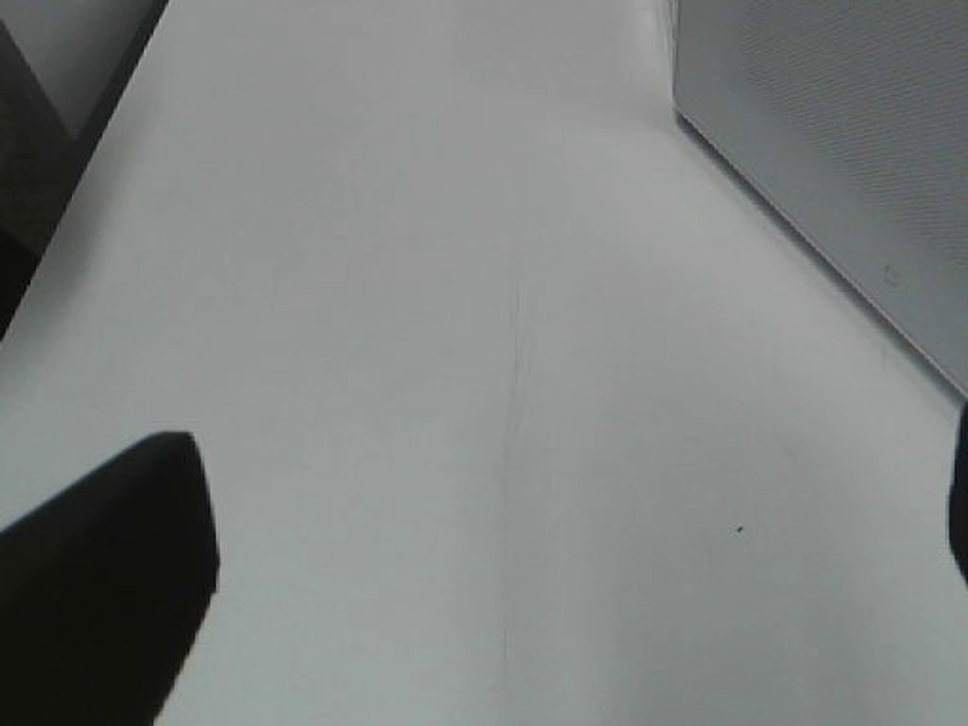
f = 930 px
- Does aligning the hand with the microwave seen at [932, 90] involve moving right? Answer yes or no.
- Yes
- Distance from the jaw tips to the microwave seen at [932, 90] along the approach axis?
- Approx. 24.8cm
